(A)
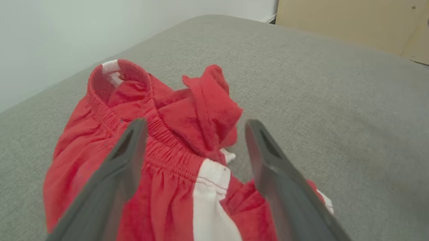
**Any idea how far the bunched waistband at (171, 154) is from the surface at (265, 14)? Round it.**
It comes to 122 centimetres.

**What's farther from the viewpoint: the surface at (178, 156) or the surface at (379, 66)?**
The surface at (379, 66) is further.

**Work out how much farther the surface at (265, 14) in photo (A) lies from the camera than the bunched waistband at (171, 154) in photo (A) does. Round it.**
Around 105 centimetres, I think.

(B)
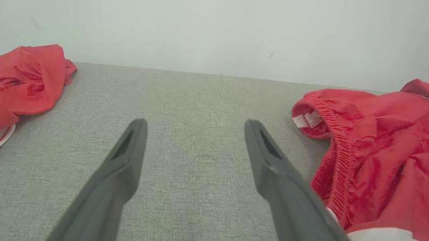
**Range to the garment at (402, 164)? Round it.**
The camera is 28 centimetres from the garment at (402, 164).

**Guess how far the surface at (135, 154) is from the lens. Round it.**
9 centimetres, roughly.

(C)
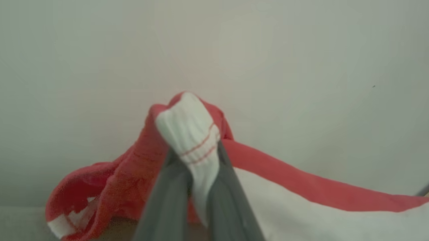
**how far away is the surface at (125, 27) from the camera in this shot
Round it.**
It's roughly 24 centimetres from the lens.

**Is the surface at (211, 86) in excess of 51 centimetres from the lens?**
No

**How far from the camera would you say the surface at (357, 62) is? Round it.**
Its depth is about 41 centimetres.

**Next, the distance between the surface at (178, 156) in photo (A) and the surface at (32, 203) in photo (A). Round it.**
They're about 13 centimetres apart.

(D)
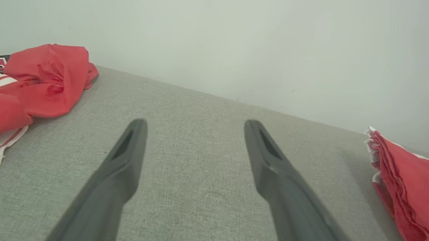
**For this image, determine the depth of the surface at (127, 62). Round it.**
Depth: 59 centimetres.

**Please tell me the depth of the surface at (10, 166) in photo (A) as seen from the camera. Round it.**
22 centimetres, roughly.

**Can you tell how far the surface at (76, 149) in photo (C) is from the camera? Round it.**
31 centimetres from the camera.

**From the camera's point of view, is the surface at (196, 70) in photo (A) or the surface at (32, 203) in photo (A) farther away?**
The surface at (196, 70) in photo (A), by depth.

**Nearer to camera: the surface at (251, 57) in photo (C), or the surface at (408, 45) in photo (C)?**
The surface at (251, 57) in photo (C) sits closer.

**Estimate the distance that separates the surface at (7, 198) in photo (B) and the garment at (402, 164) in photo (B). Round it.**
About 38 centimetres.

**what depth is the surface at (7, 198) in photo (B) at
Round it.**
19 centimetres from the camera.

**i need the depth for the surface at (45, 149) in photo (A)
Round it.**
23 centimetres or so.

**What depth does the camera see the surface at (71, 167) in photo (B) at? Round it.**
I'd estimate 22 centimetres.

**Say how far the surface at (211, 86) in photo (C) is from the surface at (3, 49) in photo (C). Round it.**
Best guess: 23 centimetres.

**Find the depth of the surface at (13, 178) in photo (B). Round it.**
It's roughly 20 centimetres from the lens.

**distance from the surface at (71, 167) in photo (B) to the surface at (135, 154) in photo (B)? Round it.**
~18 centimetres

